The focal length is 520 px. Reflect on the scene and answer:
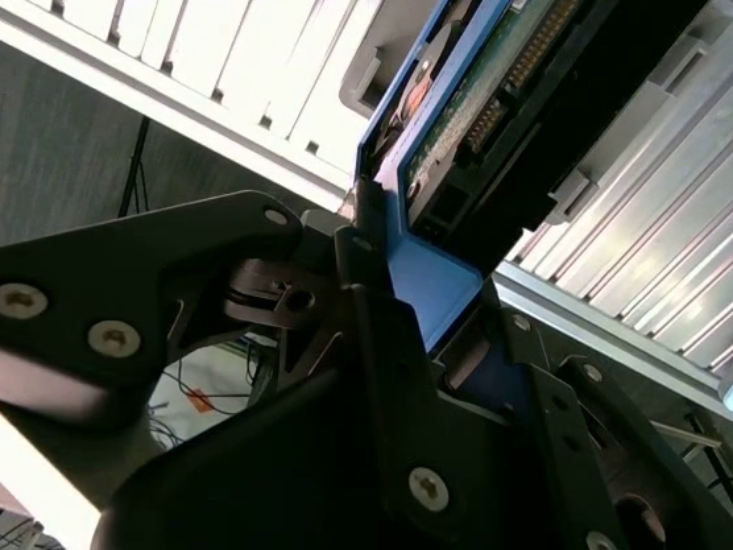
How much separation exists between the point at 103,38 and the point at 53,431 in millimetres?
389

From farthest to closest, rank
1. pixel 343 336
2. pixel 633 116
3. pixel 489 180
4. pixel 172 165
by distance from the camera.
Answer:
pixel 172 165 > pixel 633 116 > pixel 489 180 > pixel 343 336

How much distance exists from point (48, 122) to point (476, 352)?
143.3 cm

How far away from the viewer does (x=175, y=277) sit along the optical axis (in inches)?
3.49

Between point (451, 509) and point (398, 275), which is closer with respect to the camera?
point (451, 509)

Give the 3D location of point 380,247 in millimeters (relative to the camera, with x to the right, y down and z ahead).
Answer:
(3, -7, 127)

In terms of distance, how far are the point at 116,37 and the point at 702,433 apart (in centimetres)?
176.8

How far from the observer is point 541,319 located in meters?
0.485

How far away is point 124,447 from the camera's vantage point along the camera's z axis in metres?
0.069

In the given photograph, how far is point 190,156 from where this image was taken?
1273 millimetres

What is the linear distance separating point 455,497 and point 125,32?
0.407 metres

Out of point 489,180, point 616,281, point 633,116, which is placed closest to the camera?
point 489,180

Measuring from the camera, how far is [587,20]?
10.1 cm

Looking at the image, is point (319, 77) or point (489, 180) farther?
point (319, 77)

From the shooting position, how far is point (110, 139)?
1268mm

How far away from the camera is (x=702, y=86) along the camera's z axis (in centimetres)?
37.0

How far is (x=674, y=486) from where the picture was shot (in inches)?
3.70

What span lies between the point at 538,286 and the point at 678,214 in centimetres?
12.6

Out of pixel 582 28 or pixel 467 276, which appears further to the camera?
pixel 467 276

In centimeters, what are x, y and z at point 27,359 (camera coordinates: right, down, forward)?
(-4.1, 1.0, 6.3)

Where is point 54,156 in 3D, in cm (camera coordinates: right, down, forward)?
(-77.7, -29.6, 130.3)

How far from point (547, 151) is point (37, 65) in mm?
1403

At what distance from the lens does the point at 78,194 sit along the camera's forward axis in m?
1.355
